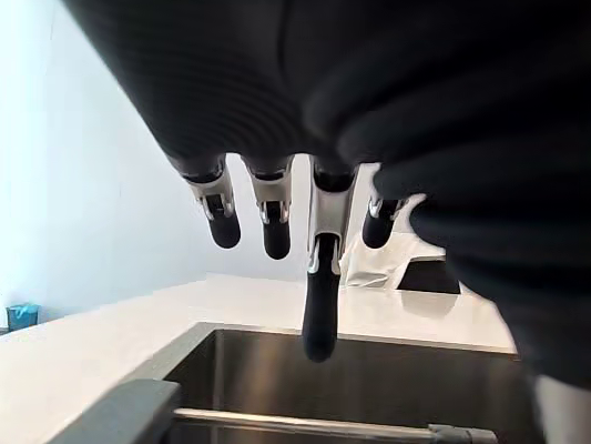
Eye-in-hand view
Of the spot at pixel (250, 432) and the spot at pixel (209, 100), the shallower in depth is the spot at pixel (209, 100).
Along the camera's viewing axis, the spot at pixel (133, 51) is 7 centimetres out.
Of the spot at pixel (468, 260) and the spot at pixel (204, 435), the camera is closer to the spot at pixel (468, 260).
In this image, the depth of the spot at pixel (396, 162) is roughly 7 centimetres.
In the real scene, the spot at pixel (204, 435) and the spot at pixel (133, 51) are separated by 15 centimetres, point to point.
From the lens, the spot at pixel (343, 107) is about 7 centimetres away.
